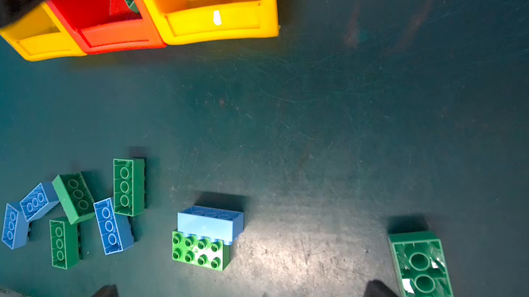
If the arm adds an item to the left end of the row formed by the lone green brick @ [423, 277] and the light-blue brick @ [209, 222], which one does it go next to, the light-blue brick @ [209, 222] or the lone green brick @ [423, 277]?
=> The light-blue brick.
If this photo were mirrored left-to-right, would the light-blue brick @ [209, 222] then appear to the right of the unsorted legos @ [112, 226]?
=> No.
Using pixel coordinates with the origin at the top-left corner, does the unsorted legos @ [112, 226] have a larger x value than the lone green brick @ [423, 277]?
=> No.
